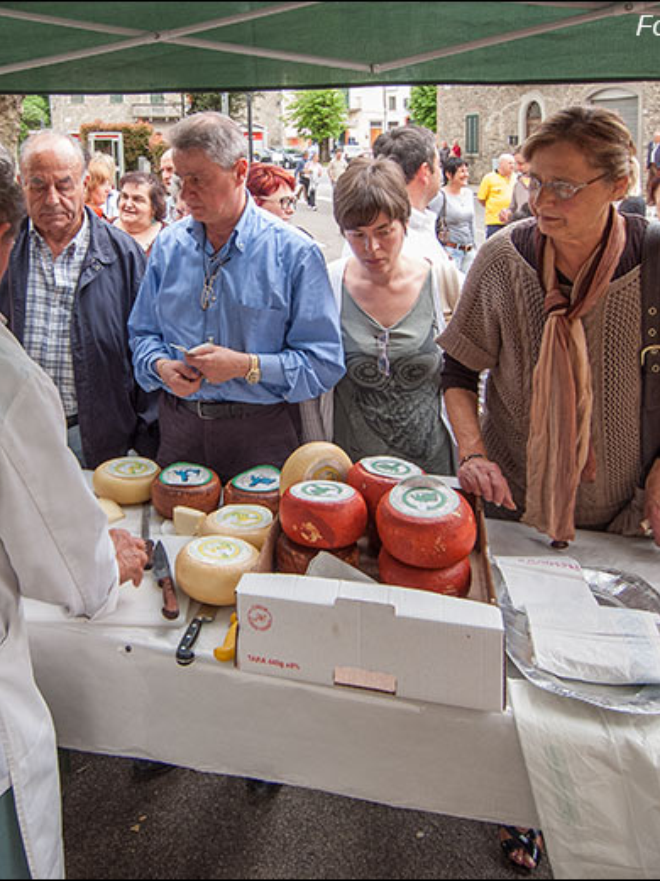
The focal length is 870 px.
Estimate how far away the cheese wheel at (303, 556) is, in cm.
181.8
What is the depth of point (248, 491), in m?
2.21
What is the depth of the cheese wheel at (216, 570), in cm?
181.2
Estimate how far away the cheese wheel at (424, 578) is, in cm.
170.3
